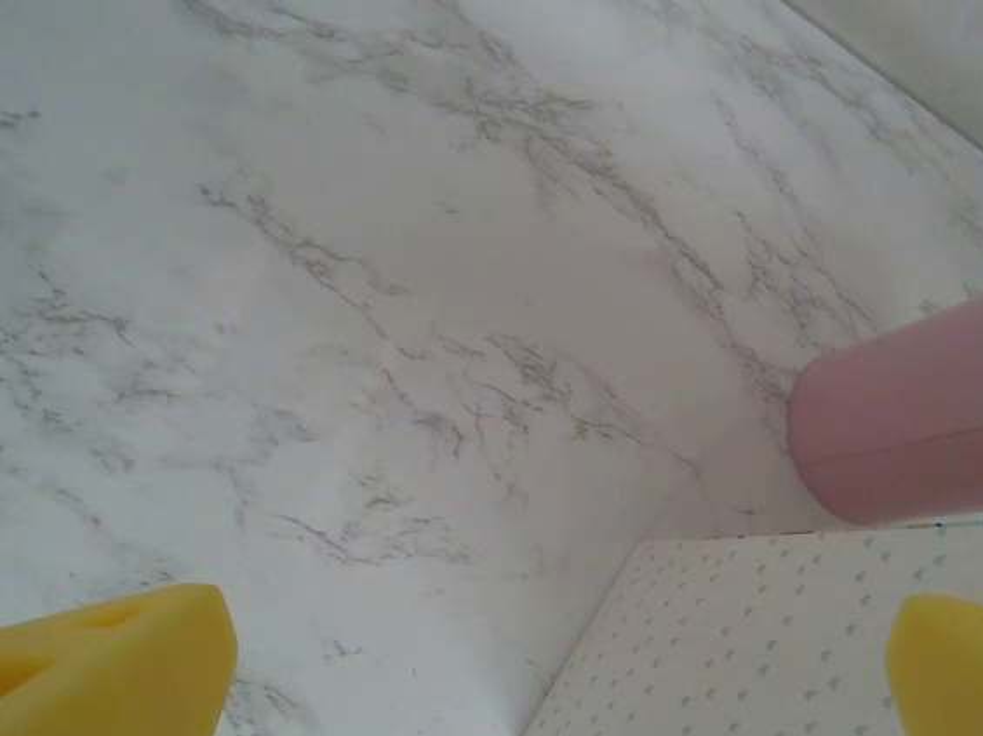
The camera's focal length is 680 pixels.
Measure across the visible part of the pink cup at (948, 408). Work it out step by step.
True size ≈ 9.7 cm
Edges: (938, 314), (960, 513)
Size in the image = √((960 − 938)² + (513 − 314)²) = 200 px
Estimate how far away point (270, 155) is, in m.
0.305
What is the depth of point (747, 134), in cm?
42.9
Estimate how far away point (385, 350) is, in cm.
30.7
